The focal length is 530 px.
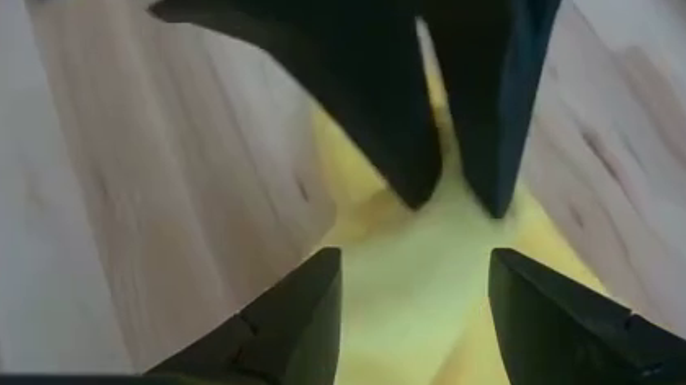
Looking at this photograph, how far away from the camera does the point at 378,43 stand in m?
0.117

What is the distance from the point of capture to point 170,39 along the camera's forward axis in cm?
28.2

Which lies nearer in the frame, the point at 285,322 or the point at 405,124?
the point at 285,322

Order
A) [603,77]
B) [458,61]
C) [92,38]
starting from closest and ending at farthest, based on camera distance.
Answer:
[458,61]
[92,38]
[603,77]

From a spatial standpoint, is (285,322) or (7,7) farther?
(7,7)

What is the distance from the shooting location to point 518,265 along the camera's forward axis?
9.3 cm

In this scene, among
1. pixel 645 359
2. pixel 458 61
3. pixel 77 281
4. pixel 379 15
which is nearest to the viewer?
pixel 645 359

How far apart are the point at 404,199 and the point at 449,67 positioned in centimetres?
4.3

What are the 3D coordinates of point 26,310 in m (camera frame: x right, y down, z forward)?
(-0.129, 0.048, 0.223)

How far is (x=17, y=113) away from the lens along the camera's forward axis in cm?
25.5

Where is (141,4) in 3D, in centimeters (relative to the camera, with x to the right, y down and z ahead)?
(-10.9, -10.2, 28.8)

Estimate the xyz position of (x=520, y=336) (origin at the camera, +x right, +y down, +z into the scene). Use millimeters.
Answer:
(30, 24, 88)

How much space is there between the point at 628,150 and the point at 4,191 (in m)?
0.317

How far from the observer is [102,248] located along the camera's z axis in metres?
0.236

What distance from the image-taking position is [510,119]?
10.4 centimetres

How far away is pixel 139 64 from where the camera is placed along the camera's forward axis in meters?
0.274

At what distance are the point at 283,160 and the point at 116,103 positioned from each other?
0.087m

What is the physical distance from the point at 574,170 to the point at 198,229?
7.74 inches

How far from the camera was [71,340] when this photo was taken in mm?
221

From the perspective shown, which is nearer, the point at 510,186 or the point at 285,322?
the point at 285,322

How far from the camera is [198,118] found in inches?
10.48

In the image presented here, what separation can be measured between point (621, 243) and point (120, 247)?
24.4 cm

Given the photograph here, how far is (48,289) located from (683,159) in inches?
13.05
